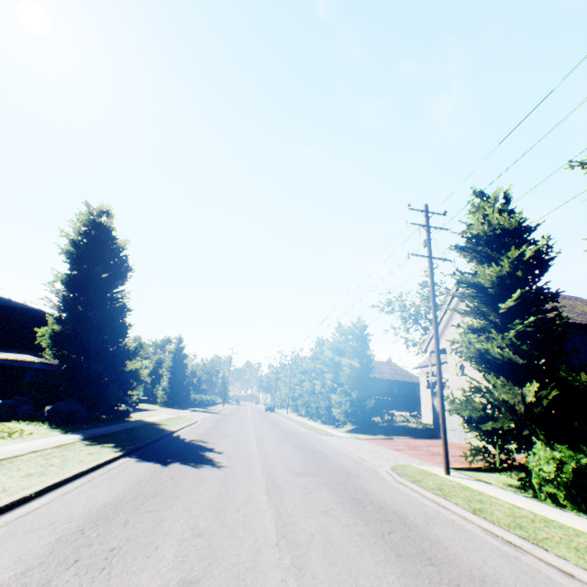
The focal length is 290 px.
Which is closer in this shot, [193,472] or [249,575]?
[249,575]

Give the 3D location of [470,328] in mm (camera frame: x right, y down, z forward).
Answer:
(7389, 1470, 12219)

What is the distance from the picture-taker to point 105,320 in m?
20.1

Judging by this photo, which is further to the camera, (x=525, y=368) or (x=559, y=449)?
(x=525, y=368)

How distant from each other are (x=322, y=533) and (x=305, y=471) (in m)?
4.79

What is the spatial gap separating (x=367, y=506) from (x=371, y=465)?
551 centimetres

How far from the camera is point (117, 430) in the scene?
45.2 feet

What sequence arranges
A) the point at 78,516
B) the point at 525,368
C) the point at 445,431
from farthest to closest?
the point at 445,431 > the point at 525,368 > the point at 78,516

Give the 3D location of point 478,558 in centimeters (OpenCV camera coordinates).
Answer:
(296, 424, 470)

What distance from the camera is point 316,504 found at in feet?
21.1

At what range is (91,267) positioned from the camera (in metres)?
19.0

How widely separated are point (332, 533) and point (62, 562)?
12.7 feet

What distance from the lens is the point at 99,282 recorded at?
766 inches

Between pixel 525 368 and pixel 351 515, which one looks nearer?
pixel 351 515

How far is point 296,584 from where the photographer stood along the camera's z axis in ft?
11.6

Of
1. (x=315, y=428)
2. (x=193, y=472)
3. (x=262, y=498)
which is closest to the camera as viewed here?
(x=262, y=498)

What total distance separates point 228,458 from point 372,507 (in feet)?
18.7

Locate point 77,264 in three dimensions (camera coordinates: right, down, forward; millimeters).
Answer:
(-14282, -1910, 19406)

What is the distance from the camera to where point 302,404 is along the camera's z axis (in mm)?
42562

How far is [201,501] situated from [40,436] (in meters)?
9.42

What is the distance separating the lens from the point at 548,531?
5879 mm

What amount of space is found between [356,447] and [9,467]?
48.2 feet

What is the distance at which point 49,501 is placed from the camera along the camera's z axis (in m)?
5.30
